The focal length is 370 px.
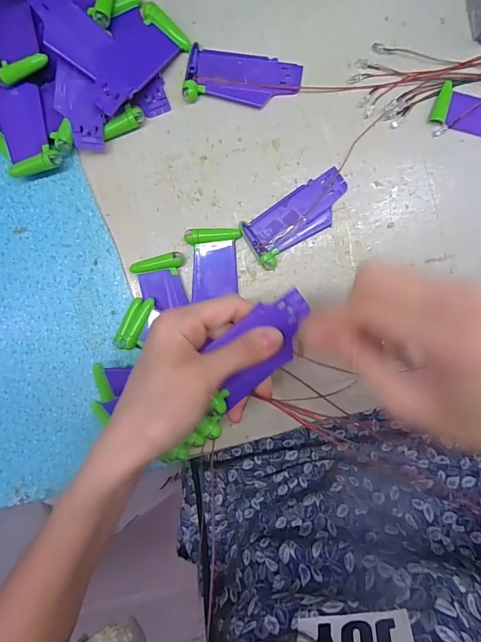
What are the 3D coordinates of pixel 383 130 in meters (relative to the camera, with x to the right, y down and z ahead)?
(0.113, -0.150, 0.285)

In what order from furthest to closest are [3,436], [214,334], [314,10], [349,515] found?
[349,515] > [3,436] > [314,10] > [214,334]

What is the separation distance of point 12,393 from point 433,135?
407mm

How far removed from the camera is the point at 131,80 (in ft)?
0.894

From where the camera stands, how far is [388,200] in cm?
29.3

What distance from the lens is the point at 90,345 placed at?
315mm

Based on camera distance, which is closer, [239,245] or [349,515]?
[239,245]

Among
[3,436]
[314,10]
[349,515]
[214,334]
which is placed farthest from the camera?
[349,515]

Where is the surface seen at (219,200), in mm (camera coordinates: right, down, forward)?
(-17, -100, 299)

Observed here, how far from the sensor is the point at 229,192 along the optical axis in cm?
29.8

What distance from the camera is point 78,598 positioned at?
0.258m

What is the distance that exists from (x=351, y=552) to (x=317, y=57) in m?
0.388

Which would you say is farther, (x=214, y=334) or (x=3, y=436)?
(x=3, y=436)

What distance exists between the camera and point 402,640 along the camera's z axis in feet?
0.682

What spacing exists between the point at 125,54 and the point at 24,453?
33.9cm

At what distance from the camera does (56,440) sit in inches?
12.71

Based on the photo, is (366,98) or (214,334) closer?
(214,334)

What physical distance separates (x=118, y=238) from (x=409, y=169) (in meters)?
0.242

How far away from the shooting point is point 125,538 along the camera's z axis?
0.911 m

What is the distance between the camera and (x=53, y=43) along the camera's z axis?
26.1 cm

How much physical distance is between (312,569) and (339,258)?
0.259 m

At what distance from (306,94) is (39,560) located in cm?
37.4

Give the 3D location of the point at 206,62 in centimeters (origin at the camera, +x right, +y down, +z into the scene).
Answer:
(-2.7, -20.4, 28.3)
